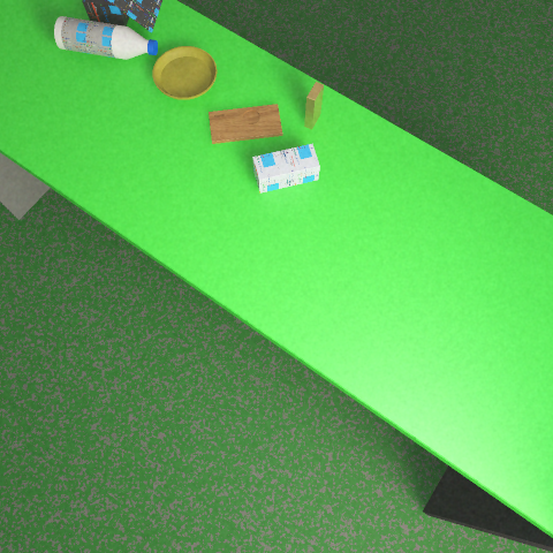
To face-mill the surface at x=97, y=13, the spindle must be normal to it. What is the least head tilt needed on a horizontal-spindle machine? 0°
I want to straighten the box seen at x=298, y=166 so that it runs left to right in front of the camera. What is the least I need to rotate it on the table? 14°
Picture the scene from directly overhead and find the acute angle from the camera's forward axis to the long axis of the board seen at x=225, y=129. 82°
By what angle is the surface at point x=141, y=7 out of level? 45°
